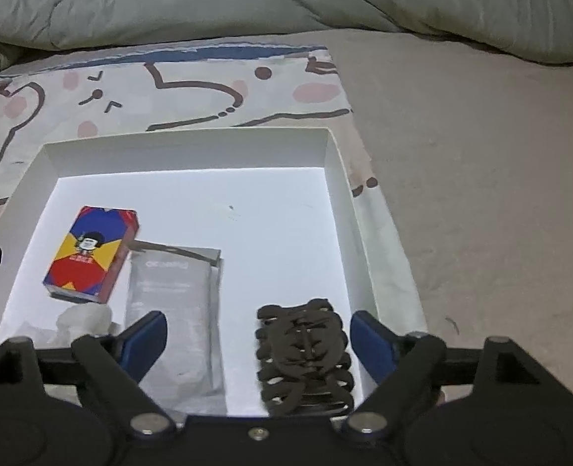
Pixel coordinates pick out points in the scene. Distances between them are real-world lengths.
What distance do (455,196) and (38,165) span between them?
1.511 ft

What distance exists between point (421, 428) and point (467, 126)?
527 millimetres

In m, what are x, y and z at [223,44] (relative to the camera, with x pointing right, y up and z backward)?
(-0.107, 0.329, -0.580)

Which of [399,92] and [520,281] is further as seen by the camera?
[399,92]

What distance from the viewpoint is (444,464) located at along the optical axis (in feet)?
0.146

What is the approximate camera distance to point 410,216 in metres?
0.368

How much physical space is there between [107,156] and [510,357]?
0.389 meters

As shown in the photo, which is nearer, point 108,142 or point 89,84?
point 108,142

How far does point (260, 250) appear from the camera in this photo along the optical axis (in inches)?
12.47

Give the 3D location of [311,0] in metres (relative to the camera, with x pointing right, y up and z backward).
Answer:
(0.055, 0.452, -0.619)

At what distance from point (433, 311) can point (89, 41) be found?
0.755m

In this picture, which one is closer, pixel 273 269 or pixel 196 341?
pixel 196 341

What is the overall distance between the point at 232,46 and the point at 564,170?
0.573 metres

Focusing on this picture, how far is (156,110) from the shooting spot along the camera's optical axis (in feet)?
1.478

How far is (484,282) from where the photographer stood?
0.318 metres

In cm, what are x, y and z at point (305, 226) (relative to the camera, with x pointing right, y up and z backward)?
(1.7, 0.6, -33.5)

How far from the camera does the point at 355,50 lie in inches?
24.04

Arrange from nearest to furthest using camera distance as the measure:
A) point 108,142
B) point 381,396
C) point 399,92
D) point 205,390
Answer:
point 381,396
point 205,390
point 108,142
point 399,92

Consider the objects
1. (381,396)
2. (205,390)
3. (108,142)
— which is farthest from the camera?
(108,142)

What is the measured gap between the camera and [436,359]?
0.080m

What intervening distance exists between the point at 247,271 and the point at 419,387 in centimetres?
24.0

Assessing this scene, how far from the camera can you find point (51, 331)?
24.8 cm

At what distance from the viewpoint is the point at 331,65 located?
1.643ft
